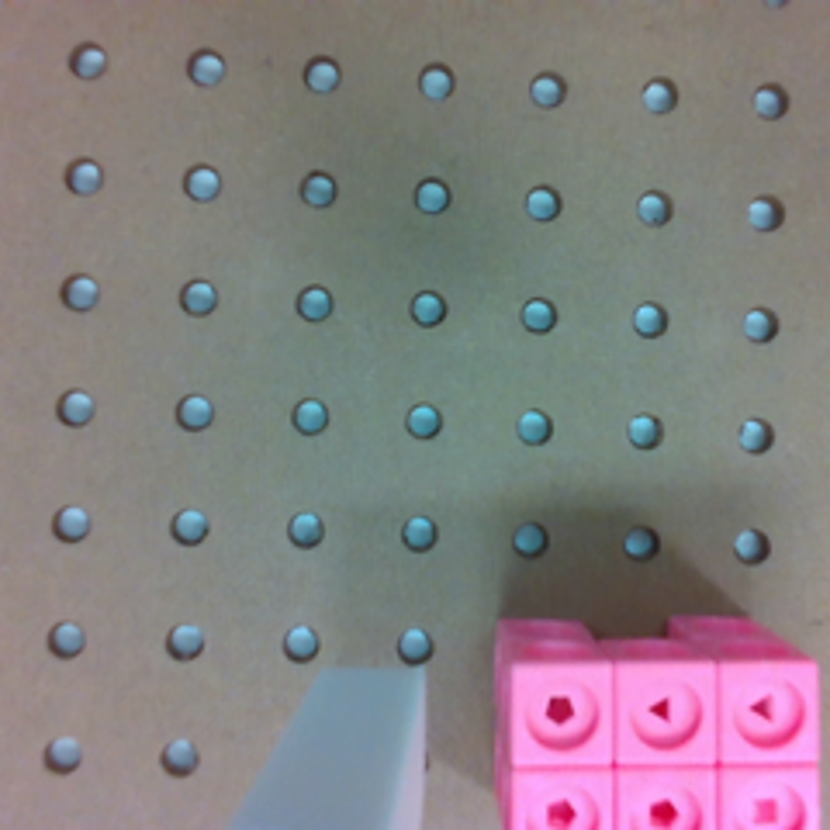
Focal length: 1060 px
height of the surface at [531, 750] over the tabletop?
4.0 cm
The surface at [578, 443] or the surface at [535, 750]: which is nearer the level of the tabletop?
the surface at [578, 443]
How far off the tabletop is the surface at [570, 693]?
3.7 cm
